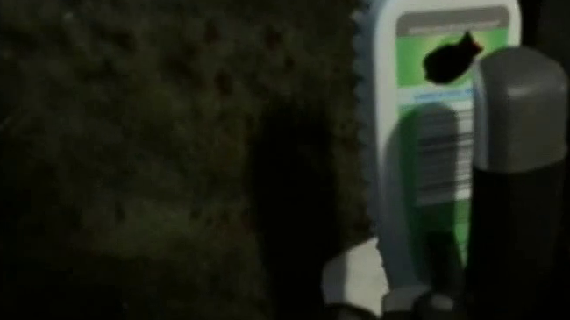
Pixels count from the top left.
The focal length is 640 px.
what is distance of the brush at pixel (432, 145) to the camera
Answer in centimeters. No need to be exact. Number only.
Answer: 16
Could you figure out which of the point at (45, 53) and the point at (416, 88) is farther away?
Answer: point at (45, 53)
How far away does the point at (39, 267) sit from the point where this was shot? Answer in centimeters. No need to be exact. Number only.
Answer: 20
